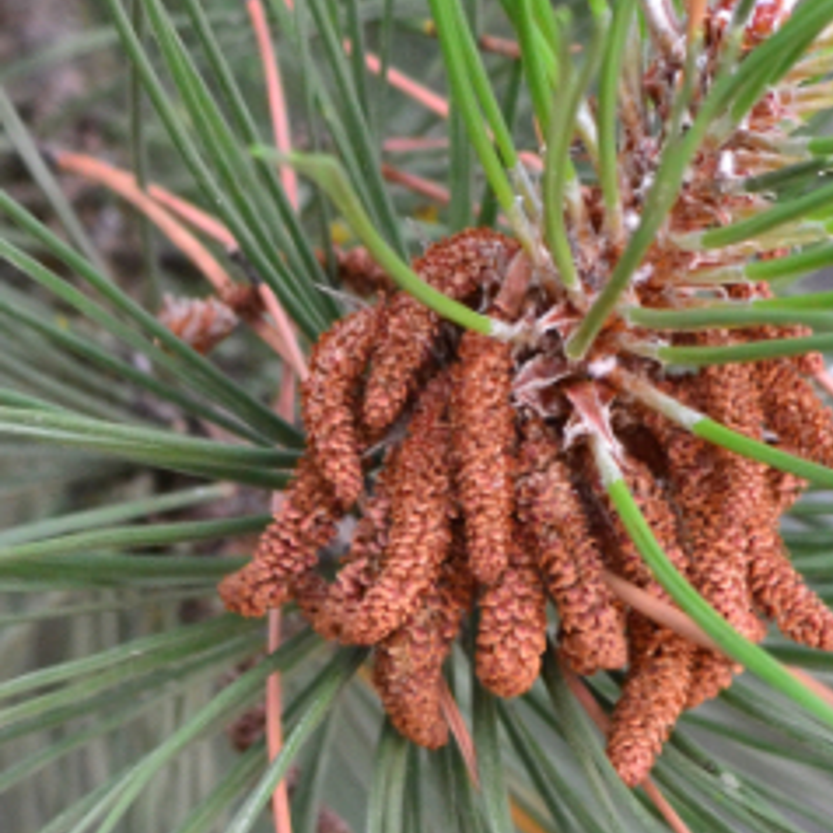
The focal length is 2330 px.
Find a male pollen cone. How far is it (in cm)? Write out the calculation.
Location: (414, 519)
Endpoints: (379, 642), (446, 376)
Apparent span = sqrt((446 - 379)^2 + (642 - 376)^2) = 274 px
Actual span: about 2.4 cm
Depth = focal length * actual span / apparent span = 2330 * 2.4 / 274 = 20.4 cm
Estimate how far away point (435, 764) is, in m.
0.229
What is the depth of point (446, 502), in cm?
20.6
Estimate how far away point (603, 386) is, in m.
0.211
